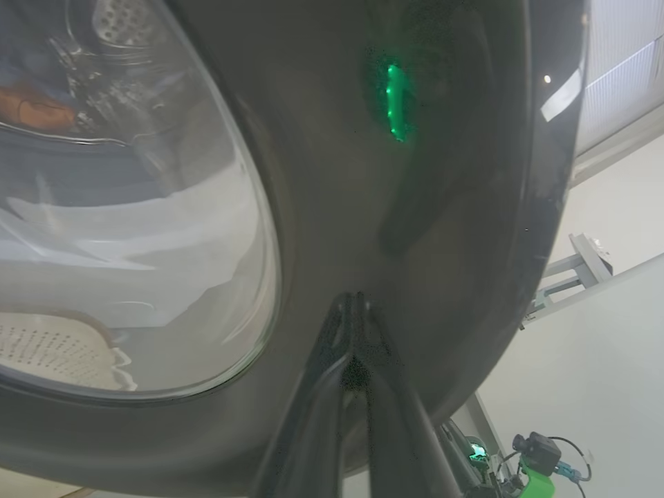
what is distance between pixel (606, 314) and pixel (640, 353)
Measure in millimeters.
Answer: 158 millimeters
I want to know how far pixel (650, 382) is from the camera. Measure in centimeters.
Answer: 98 centimeters
